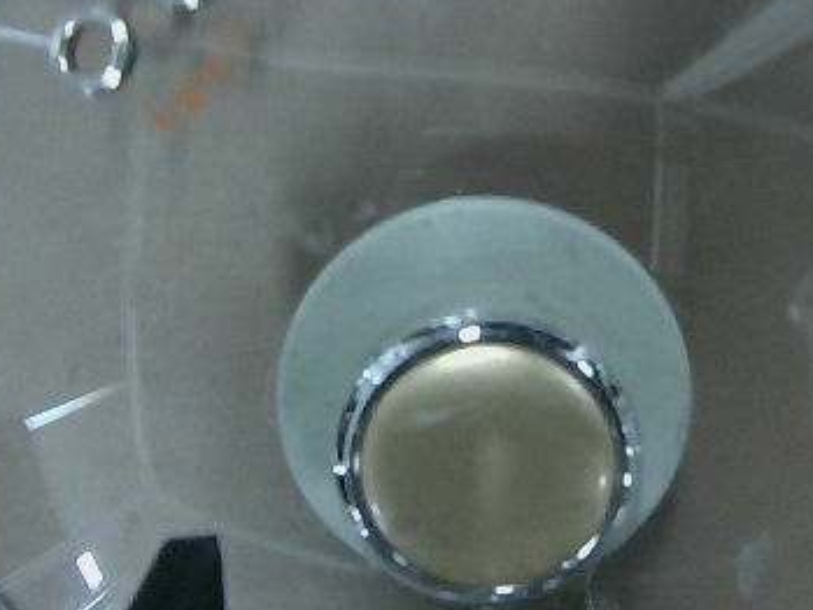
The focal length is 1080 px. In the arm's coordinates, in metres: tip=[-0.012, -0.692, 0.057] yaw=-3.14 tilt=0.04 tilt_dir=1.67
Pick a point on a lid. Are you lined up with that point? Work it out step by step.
Lid: at (471, 168)
Where the gripper would land: (543, 558)
Offset right in the picture ≈ -0.010 m
Offset up in the picture ≈ 0.050 m
Picture right, in the arm's axes = (cos(yaw), sin(yaw)) = (cos(-3.14), sin(-3.14)) = (-1.000, -0.002)
Picture up, in the arm's axes = (-sin(yaw), cos(yaw)) = (0.002, -1.000)
Move = offset right · picture right + offset up · picture up = -0.010 · (-1.000, -0.002) + 0.050 · (0.002, -1.000) = (0.010, -0.050) m
New position = tip + move = (-0.012, -0.692) + (0.010, -0.050) = (-0.002, -0.742) m
Length of the move = √(0.010² + (-0.050)²) = 0.051 m
Lined up (within 0.02 m)? 0.051 ≥ 0.02, so no
